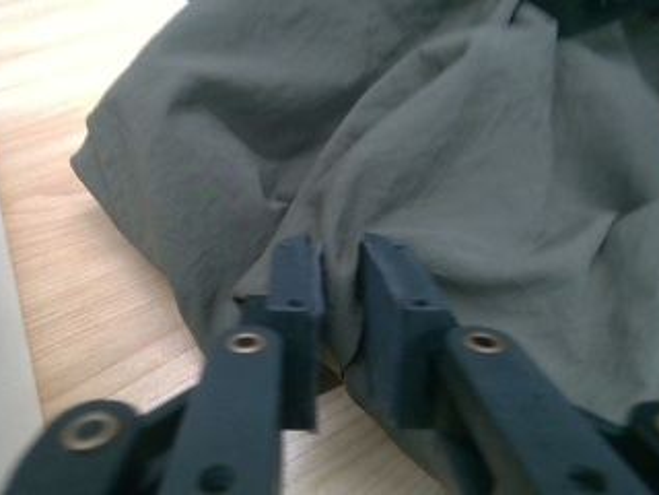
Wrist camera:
From the viewpoint of this shot, is the surface at (437, 178) under 11 centimeters away? Return a boolean.
Answer:
false
At what distance from the camera does the olive cloth near (472, 176) appear?
Answer:
16.5 centimeters
Estimate the extra distance from the camera to the surface at (7, 137) compared with the surface at (524, 246).
Answer:
6.4 centimeters
Give the depth of the surface at (517, 302) relative to the camera.
Answer:
15.9 centimeters
Estimate the distance that separates the surface at (573, 217) and the olive cloth near (472, 176).
Answer:
5.3 centimeters
